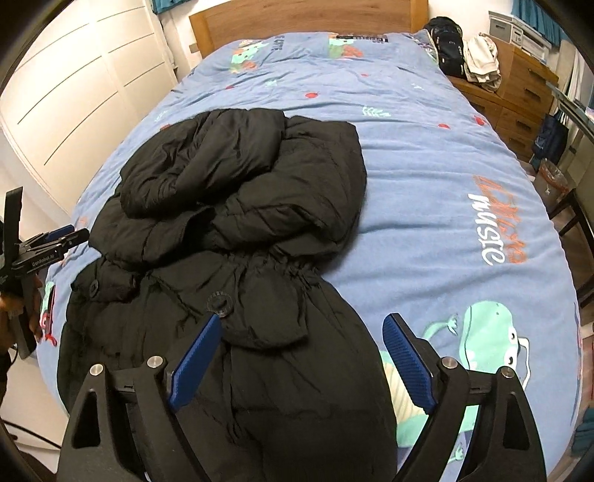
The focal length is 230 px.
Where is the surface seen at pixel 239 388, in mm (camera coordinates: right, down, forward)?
(-58, 123, 175)

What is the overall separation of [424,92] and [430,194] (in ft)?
1.71

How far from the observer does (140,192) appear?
225mm

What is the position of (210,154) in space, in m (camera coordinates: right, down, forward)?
(-0.114, -0.119, 0.245)

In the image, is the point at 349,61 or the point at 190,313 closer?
the point at 190,313

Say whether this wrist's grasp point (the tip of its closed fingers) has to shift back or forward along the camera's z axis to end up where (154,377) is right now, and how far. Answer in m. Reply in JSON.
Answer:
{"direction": "back", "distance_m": 0.071}

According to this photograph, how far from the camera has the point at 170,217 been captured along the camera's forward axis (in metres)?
0.24

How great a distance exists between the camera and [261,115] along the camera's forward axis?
31.2 centimetres

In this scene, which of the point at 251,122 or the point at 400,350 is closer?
the point at 400,350

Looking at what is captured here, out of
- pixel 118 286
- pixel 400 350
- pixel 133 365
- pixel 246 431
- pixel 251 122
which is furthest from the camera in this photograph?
pixel 251 122

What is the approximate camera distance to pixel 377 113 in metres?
0.47

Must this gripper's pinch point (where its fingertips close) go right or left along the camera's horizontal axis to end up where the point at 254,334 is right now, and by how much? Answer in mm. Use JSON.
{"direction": "left", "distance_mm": 44}

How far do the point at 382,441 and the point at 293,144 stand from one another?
0.37 m

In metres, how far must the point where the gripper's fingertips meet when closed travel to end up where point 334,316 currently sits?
0.09

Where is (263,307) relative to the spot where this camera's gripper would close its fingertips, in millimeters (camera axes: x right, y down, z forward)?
(-37, 13, 69)

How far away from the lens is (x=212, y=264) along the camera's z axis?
239 mm

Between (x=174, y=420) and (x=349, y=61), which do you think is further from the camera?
(x=349, y=61)

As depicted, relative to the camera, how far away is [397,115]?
0.46 m

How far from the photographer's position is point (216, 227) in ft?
0.85

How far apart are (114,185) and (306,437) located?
0.76 metres

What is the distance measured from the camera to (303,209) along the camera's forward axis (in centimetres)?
23.7

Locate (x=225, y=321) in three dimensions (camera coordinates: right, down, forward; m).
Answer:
(-0.072, 0.063, 0.195)

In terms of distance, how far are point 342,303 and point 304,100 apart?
57.3 centimetres

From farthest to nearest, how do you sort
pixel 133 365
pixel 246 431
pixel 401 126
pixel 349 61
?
pixel 349 61
pixel 401 126
pixel 133 365
pixel 246 431

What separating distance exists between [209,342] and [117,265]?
0.878 feet

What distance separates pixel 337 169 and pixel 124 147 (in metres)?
0.90

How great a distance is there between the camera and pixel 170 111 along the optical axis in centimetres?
71.3
